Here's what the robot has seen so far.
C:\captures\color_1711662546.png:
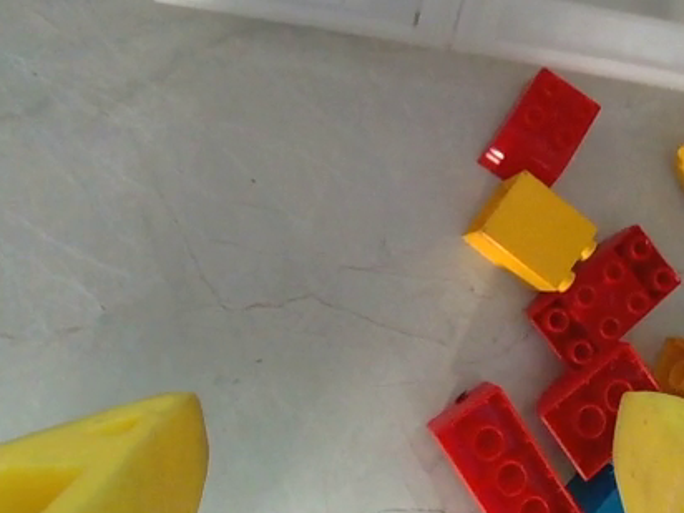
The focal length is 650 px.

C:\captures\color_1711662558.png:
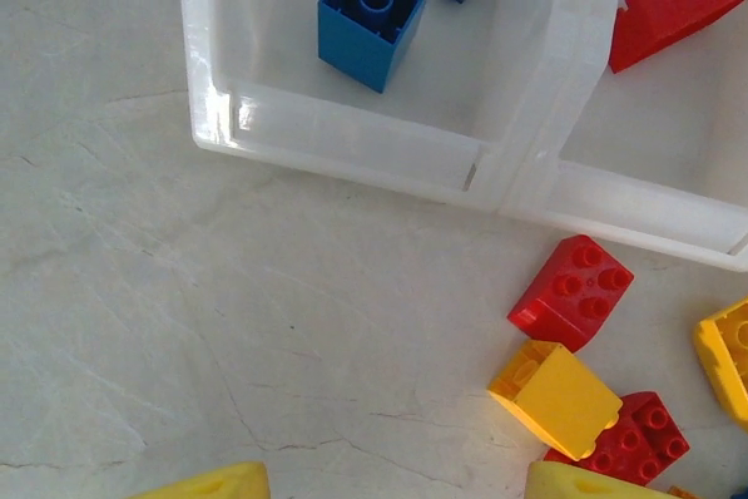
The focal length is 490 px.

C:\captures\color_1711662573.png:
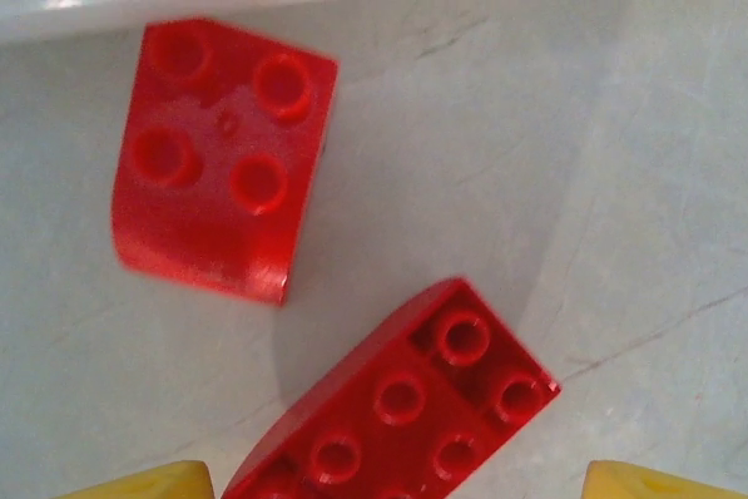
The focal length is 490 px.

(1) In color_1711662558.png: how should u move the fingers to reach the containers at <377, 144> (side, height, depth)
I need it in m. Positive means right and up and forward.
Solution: [-0.006, 0.045, 0.120]
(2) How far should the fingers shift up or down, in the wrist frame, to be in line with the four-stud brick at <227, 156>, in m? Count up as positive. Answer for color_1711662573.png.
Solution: 0.058
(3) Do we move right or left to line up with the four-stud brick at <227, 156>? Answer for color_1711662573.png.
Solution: left
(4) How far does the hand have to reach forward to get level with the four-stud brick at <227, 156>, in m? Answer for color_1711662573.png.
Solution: 0.016
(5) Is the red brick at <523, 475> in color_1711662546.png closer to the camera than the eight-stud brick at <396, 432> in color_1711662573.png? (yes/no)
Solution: No
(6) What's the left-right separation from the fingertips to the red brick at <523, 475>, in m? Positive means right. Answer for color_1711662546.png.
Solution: 0.045
